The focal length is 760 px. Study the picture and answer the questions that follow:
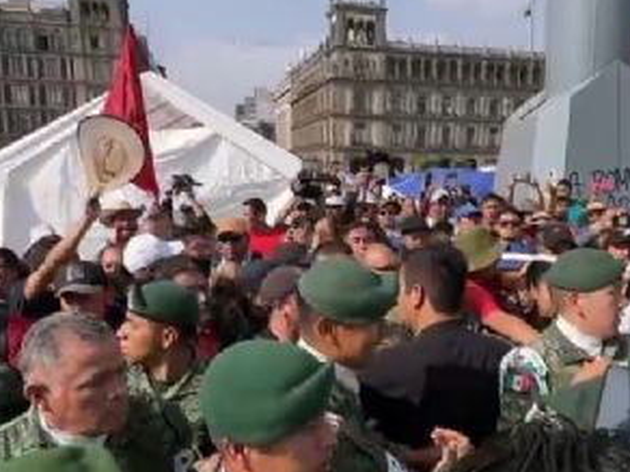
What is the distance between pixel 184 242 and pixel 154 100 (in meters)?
4.73

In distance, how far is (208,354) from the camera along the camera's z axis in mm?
3874

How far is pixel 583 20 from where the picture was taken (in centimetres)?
1514

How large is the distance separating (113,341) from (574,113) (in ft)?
39.3

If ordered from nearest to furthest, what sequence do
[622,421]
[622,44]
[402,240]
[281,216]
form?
[622,421]
[402,240]
[281,216]
[622,44]

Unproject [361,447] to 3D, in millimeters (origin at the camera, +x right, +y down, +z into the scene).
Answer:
(137, 620, 2178)

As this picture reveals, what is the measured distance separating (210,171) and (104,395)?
8.30m

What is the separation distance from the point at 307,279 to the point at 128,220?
5.69m

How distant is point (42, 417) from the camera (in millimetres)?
2278

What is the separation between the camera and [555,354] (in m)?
2.87

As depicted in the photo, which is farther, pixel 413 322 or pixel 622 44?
pixel 622 44

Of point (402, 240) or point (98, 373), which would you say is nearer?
point (98, 373)

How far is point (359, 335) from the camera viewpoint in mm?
2565

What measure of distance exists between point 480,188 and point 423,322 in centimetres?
2078

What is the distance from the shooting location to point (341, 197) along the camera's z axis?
1542 cm

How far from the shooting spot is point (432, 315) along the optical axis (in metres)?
2.98

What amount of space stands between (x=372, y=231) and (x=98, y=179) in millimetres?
2174

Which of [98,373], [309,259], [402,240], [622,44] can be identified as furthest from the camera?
[622,44]

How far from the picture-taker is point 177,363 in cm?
296

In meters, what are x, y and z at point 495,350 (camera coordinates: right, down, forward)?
(0.71, 0.45, 2.89)

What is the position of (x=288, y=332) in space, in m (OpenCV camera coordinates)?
(-0.11, 0.42, 3.28)

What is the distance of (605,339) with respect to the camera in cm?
293

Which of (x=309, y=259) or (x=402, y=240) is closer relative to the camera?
(x=309, y=259)
